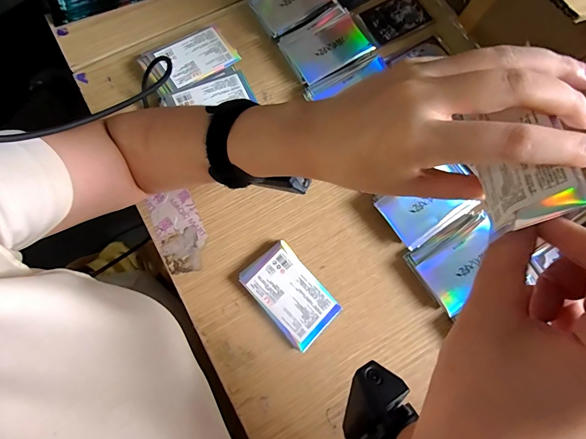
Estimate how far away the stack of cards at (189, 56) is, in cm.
41.7
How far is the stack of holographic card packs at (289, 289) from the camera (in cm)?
36.4
